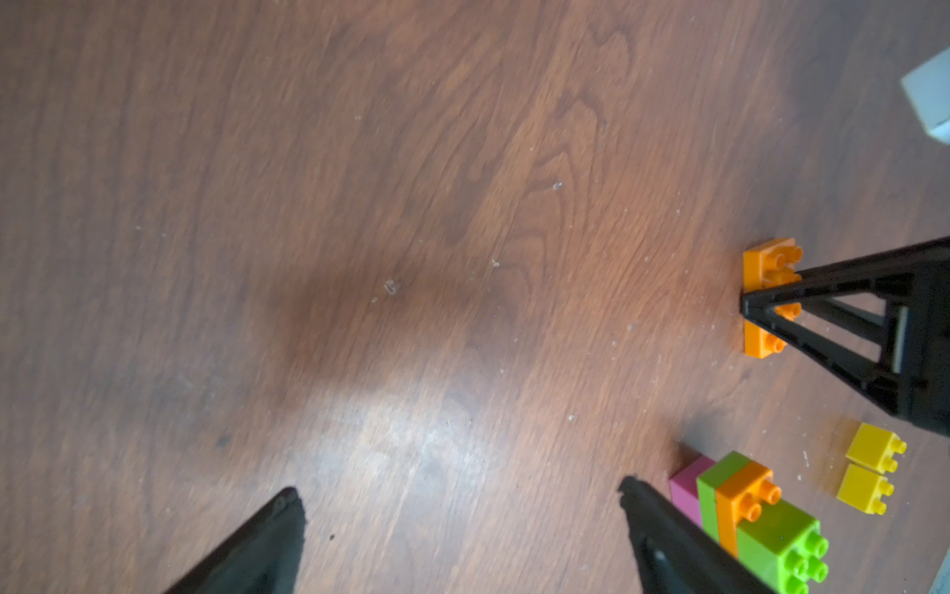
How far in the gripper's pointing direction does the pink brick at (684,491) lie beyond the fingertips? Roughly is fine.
7 cm
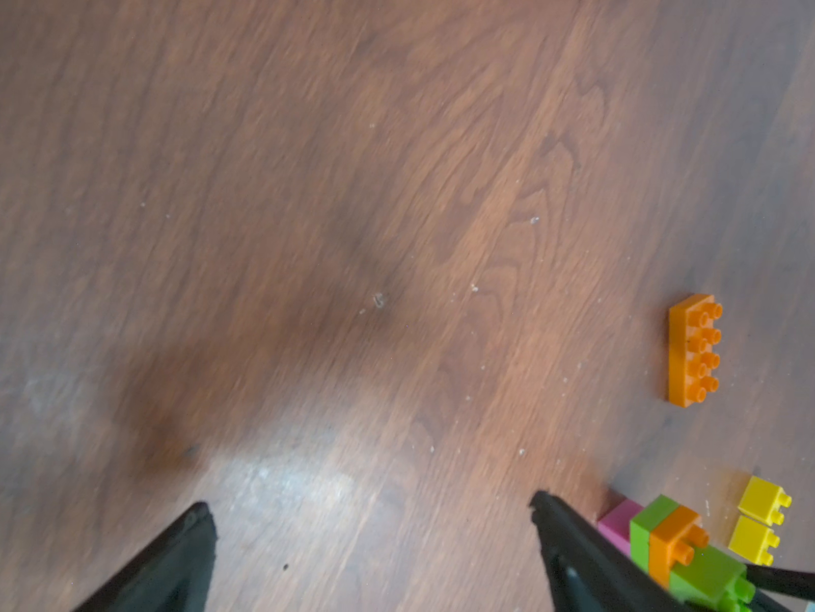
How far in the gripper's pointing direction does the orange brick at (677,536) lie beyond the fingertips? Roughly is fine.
5 cm
